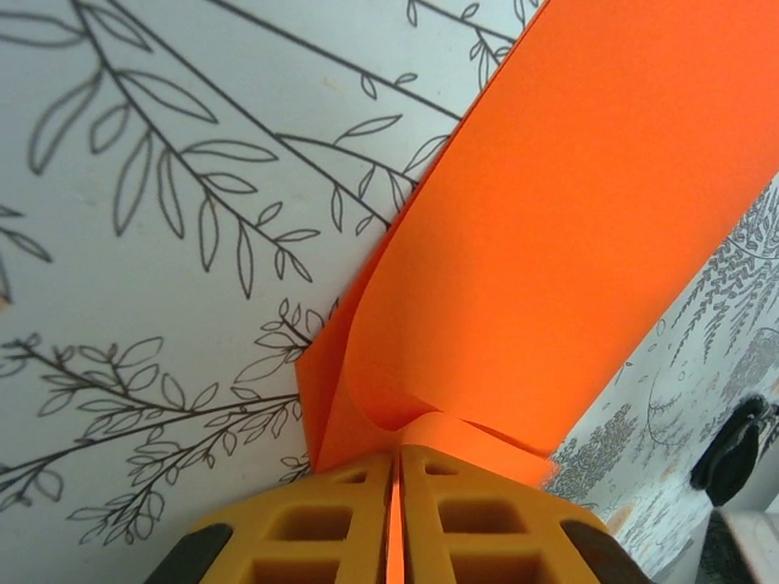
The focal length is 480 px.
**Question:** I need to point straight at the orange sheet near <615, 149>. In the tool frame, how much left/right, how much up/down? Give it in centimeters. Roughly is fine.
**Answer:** right: 4 centimeters, then up: 6 centimeters

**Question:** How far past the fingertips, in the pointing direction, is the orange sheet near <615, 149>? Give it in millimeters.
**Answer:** approximately 24 millimeters

